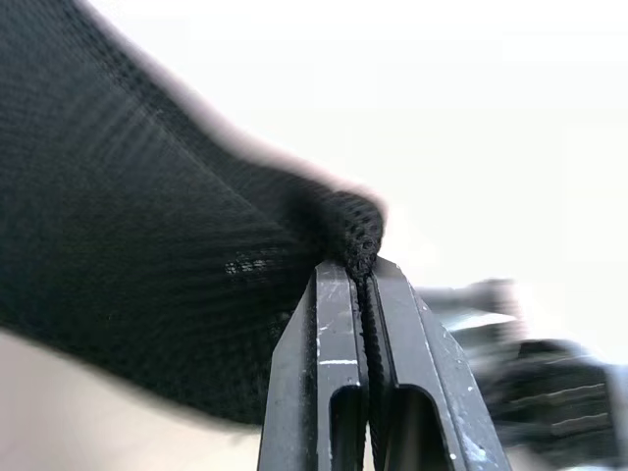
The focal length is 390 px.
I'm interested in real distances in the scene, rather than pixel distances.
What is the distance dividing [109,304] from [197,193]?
0.034m

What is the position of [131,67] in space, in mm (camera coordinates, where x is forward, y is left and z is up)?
(111, 53, 49)

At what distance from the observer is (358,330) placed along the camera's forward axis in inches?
2.54

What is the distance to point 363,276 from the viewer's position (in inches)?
2.99

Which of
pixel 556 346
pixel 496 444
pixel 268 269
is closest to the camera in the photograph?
pixel 496 444

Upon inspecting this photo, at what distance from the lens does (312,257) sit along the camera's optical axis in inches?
3.74

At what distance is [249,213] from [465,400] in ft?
0.218

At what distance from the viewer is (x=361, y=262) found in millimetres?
78

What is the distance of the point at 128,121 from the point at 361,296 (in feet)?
0.261

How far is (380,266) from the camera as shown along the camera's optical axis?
3.12 inches

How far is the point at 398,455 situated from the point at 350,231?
0.042 meters

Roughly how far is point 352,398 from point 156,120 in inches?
3.56

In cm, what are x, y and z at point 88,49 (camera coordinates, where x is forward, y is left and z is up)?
(10.8, 6.4, 5.3)

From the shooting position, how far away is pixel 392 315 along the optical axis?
6.5 centimetres

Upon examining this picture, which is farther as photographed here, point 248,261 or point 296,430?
point 248,261

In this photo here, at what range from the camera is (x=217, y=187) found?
0.337ft

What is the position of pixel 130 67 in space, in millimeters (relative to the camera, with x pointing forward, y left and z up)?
(110, 53, 49)

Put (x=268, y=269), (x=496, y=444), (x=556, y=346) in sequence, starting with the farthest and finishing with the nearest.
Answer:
1. (x=556, y=346)
2. (x=268, y=269)
3. (x=496, y=444)

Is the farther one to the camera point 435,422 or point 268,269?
point 268,269

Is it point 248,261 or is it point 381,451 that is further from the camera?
point 248,261

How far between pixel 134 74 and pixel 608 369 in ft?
0.565

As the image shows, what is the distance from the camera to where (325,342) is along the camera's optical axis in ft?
0.200

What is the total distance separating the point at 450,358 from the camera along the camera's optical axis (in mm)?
60
